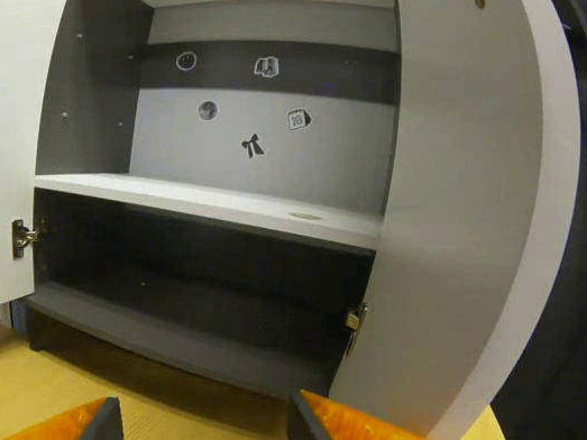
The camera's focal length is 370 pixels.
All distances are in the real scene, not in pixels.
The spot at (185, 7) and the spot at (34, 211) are 22.1 inches apart.
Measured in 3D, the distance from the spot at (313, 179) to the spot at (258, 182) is 3.8 inches.
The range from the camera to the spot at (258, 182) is 24.6 inches.
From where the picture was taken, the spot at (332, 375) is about 17.5 inches away.
